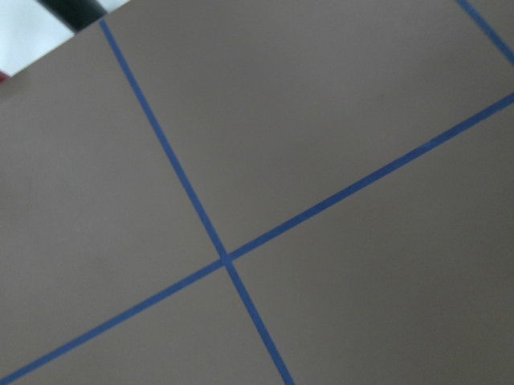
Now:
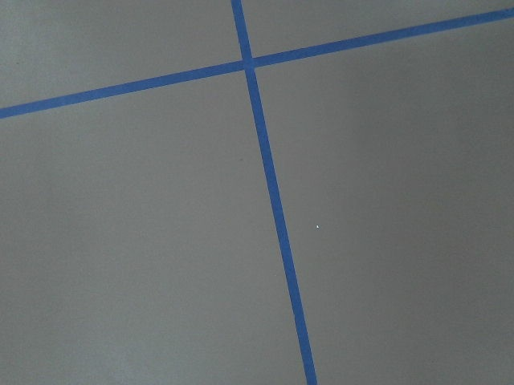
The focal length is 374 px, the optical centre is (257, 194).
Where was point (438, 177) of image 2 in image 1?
[420, 310]
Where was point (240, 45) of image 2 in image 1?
[215, 246]
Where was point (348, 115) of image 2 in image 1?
[320, 277]
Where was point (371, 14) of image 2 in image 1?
[311, 187]
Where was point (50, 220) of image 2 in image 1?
out of view
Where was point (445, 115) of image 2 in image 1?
[405, 252]
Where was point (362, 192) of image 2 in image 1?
[356, 343]
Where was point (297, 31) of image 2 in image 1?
[256, 220]
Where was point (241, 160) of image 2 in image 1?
[243, 343]
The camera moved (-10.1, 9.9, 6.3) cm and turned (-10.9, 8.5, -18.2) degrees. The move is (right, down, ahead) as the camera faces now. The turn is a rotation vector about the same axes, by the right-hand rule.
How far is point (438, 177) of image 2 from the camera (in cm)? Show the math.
Same point in image 1: (420, 310)
Lens distortion: small
Without the rotation = (420, 310) rotated by (10.9, -8.5, 18.2) degrees = (323, 265)
Parallax in x = 323 - 438 = -115 px
Pixels from centre = 323 - 257 = 66 px
Depth = (focal length * move right - pixels from centre * move ahead) / parallax = (374 * (-10.1) - 66 * 6.3) / (-115) = (-3777.4 - 415.8) / (-115) = -4193.2 / (-115) = 36.5 cm
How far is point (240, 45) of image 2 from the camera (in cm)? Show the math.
Same point in image 1: (215, 246)
Lens distortion: small
Without the rotation = (215, 246) rotated by (10.9, -8.5, 18.2) degrees = (155, 151)
Parallax in y = 151 - 45 = 106 px
Pixels from centre = 151 - 194 = -43 px
Depth = (focal length * move down - pixels from centre * move ahead) / parallax = (374 * 9.9 - (-43) * 6.3) / 106 = (3702.6 - (-270.9)) / 106 = 3973.5 / 106 = 37.5 cm
